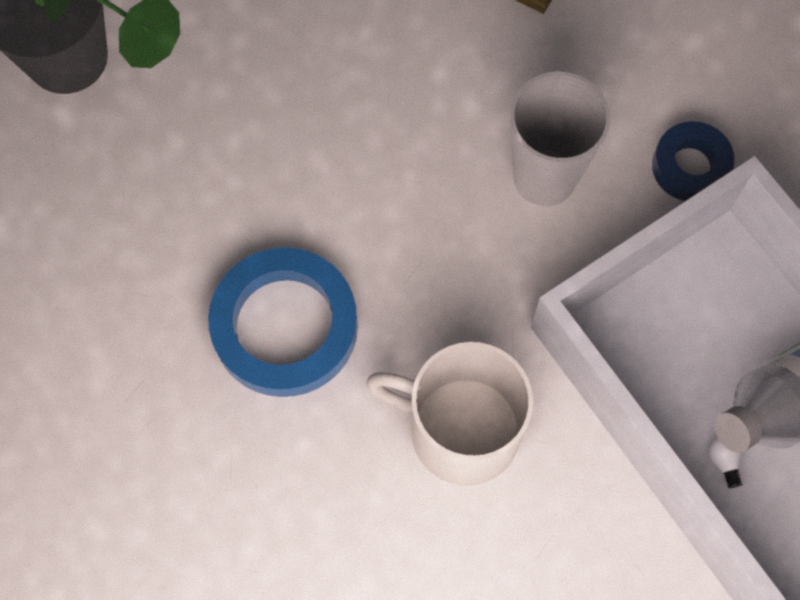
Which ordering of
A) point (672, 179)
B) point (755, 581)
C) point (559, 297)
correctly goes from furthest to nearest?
point (672, 179)
point (559, 297)
point (755, 581)

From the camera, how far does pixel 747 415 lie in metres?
0.880

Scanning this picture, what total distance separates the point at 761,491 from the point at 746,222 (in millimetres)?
213

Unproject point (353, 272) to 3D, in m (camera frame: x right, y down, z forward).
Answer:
(-0.037, -0.022, 1.016)

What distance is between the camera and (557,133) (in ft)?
3.343

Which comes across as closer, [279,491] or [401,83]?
[279,491]

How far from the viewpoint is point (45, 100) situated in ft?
3.494

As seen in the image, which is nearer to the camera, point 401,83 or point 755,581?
point 755,581

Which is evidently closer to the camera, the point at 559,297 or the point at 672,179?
the point at 559,297

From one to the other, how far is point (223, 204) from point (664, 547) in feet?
1.432

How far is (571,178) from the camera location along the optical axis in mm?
970

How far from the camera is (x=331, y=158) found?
1047mm

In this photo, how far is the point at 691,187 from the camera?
40.02 inches

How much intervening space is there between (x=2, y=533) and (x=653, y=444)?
1.583 ft

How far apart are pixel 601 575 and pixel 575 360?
15.9 centimetres

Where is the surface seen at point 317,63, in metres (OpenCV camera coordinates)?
(-0.069, -0.199, 1.074)

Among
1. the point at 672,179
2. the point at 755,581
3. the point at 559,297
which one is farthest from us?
the point at 672,179

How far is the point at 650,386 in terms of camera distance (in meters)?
0.982

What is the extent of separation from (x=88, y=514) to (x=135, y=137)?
0.310 meters

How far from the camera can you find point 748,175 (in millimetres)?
959

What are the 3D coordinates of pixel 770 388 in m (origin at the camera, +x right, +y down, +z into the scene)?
(0.258, 0.062, 0.889)

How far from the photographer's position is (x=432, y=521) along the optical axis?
954 mm

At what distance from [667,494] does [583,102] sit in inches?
11.73
